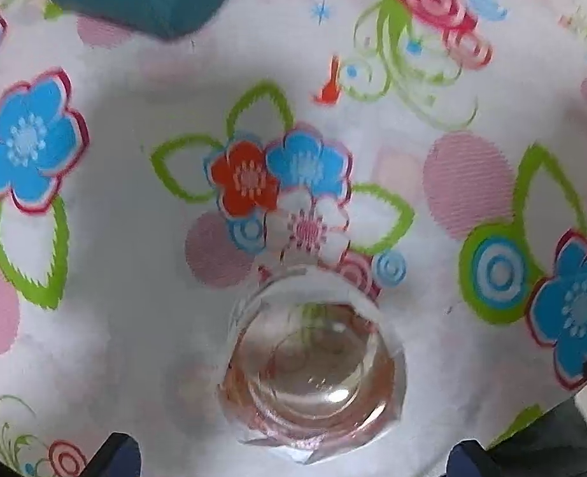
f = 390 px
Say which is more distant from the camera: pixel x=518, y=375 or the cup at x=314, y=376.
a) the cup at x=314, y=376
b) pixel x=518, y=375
b)
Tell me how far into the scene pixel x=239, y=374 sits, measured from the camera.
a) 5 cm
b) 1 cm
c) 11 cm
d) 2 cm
c)
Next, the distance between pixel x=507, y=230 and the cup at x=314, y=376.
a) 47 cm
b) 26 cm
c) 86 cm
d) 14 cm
d)
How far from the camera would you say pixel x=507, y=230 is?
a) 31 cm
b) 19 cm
b)
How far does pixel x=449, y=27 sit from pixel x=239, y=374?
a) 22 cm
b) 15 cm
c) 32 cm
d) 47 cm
a)
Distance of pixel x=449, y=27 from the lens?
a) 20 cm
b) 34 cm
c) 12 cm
a)
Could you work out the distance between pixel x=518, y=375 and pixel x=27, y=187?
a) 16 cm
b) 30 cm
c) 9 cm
b)
